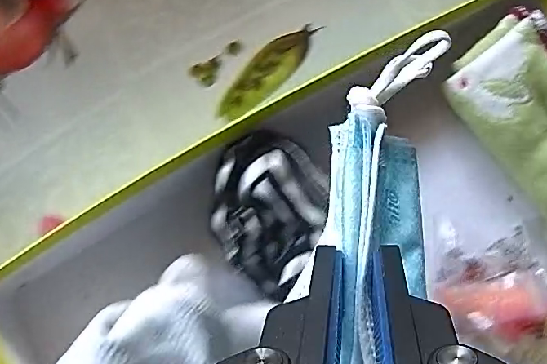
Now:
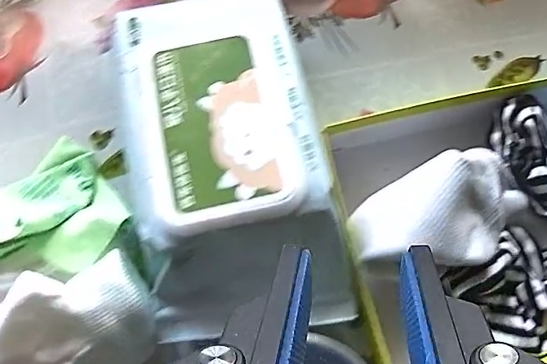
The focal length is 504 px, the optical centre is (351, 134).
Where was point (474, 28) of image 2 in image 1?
[193, 16]
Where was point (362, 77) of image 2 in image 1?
[33, 162]
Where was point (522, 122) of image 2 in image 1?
[250, 189]
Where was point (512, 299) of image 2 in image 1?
out of view
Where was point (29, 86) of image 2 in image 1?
out of view
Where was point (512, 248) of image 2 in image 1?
out of view
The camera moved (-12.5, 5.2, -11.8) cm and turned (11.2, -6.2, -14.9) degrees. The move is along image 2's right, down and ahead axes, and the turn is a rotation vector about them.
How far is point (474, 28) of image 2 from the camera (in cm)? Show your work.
In image 1: (193, 16)
Lens distortion: too large to triangulate
Depth ≈ 34.5 cm
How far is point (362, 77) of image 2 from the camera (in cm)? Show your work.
In image 1: (33, 162)
Lens distortion: too large to triangulate
Depth ≈ 31.2 cm
